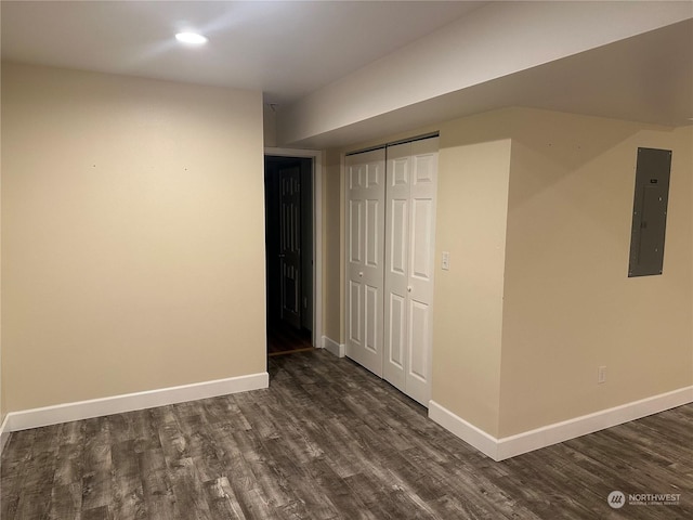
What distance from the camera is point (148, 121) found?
3.27 m

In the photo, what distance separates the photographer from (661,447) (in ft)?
9.73

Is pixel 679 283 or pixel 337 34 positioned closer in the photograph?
pixel 337 34

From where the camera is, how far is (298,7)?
2.04 meters

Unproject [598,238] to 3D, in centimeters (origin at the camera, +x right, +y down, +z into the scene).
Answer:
(166, -14, 297)

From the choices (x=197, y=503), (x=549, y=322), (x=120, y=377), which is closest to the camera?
(x=197, y=503)

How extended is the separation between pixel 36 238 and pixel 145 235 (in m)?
0.67

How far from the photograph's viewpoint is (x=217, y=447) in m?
2.89

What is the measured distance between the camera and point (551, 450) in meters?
2.88

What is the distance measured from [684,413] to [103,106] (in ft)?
16.0

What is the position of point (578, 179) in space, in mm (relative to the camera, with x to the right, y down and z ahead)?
(1462, -508, 2836)

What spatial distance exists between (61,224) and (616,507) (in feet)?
12.4

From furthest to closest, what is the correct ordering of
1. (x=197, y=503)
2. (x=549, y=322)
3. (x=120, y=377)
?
(x=120, y=377)
(x=549, y=322)
(x=197, y=503)

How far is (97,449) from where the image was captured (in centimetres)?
286

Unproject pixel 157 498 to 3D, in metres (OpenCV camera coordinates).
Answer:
(-1.00, 1.26, 2.38)

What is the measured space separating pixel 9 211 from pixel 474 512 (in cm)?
335

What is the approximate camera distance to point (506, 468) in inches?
105

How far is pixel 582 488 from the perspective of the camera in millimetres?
2518

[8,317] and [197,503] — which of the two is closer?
[197,503]

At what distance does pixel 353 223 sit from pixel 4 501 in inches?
125

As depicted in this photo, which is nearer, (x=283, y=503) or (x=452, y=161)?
(x=283, y=503)

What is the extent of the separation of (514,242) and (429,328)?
103 cm

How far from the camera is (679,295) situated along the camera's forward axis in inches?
137
